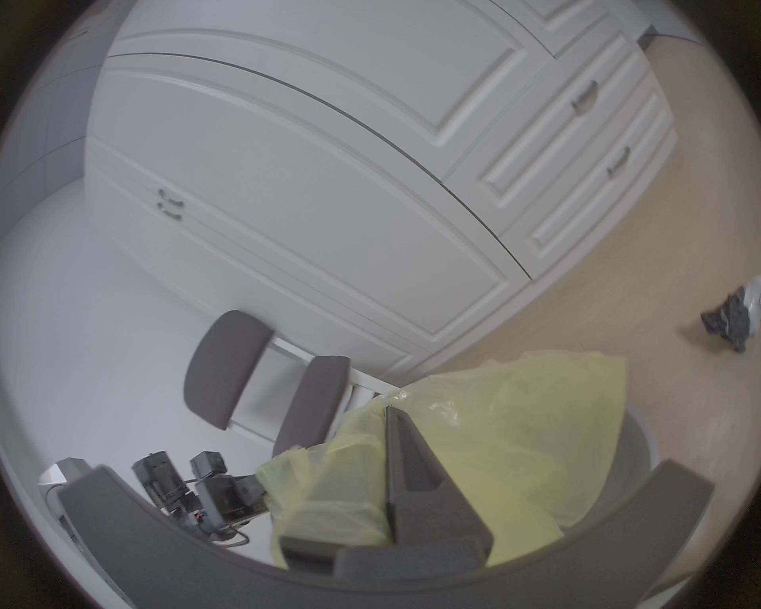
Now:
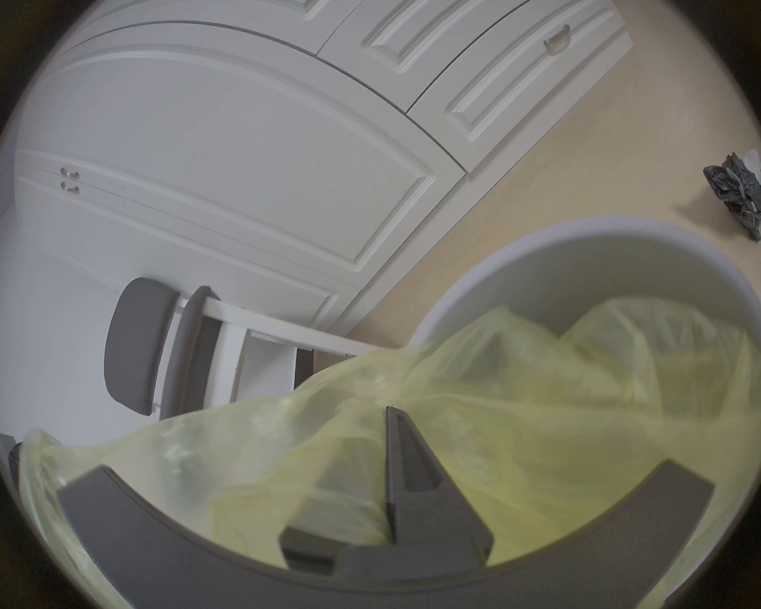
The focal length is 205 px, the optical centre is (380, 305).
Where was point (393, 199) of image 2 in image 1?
[474, 296]
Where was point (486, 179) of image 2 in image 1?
[545, 283]
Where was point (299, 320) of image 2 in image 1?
[372, 369]
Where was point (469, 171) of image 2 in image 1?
[533, 278]
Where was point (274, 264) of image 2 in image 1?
[369, 327]
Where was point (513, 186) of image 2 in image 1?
[564, 291]
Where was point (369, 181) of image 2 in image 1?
[460, 282]
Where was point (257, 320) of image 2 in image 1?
[381, 386]
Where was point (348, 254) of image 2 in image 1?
[430, 328]
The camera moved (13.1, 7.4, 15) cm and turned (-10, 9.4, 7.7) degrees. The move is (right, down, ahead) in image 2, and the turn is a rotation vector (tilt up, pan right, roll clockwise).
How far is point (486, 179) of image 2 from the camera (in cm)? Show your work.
In image 1: (545, 283)
Lens distortion: too large to triangulate
Estimated depth ~ 38.9 cm
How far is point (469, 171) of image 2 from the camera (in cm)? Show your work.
In image 1: (533, 278)
Lens distortion: too large to triangulate
Estimated depth ~ 36.7 cm
